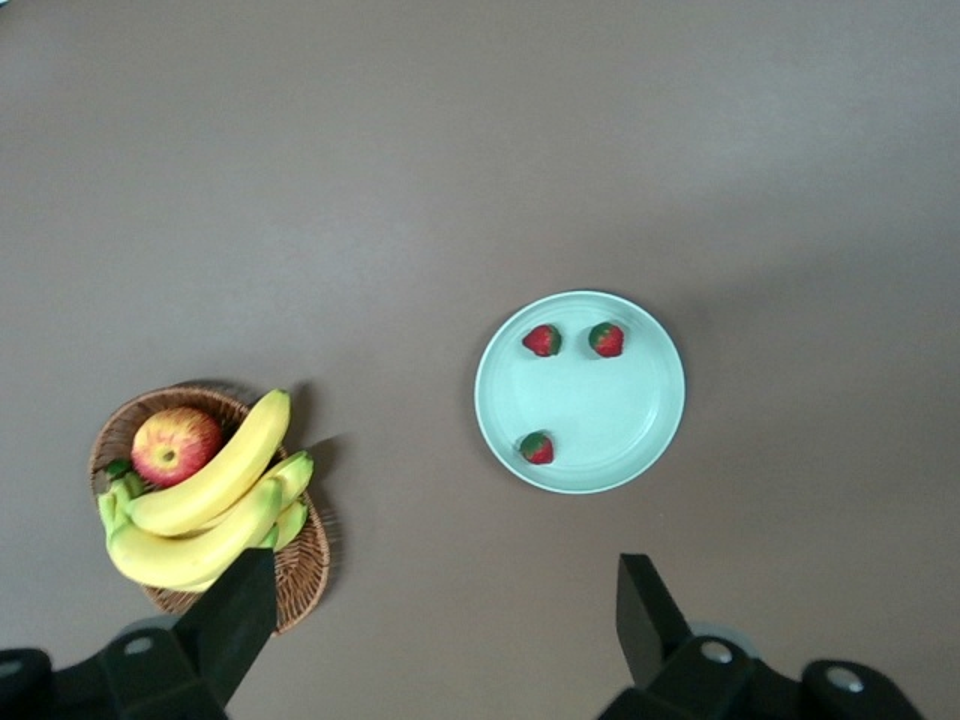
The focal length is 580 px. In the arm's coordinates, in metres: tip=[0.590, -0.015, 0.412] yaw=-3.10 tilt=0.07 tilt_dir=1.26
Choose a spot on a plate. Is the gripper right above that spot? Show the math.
Plate: at (600, 405)
Spot straight below the gripper: (483, 370)
Offset right in the image ≈ 0.115 m
Offset up in the image ≈ -0.042 m
Image right, in the arm's axes = (cos(yaw), sin(yaw)) = (cos(-3.10), sin(-3.10)) = (-0.999, -0.042)
Image up, in the arm's axes = (-sin(yaw), cos(yaw)) = (0.042, -0.999)
Move = offset right × image right + offset up × image up = 0.115 × (-0.999, -0.042) + (-0.042) × (0.042, -0.999) = (-0.117, 0.037) m
Goal = tip + move = (0.590, -0.015) + (-0.117, 0.037) = (0.473, 0.022) m
Length of the move = √((-0.117)² + 0.037²) = 0.123 m
Lined up (within 0.02 m)? 0.123 ≥ 0.02, so no
